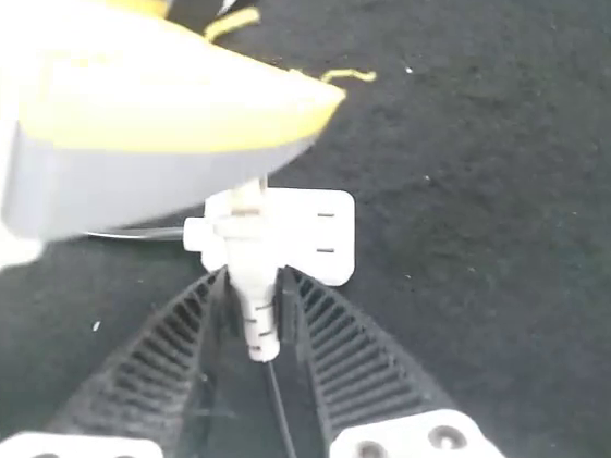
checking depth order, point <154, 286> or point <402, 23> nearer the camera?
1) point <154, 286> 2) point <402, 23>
1)
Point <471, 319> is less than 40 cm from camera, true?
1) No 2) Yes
2)
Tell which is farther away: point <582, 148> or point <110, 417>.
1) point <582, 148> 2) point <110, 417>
1)
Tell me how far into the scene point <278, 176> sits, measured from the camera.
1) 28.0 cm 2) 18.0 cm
2)
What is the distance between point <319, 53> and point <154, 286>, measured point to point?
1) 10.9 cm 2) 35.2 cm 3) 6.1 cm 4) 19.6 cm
1)
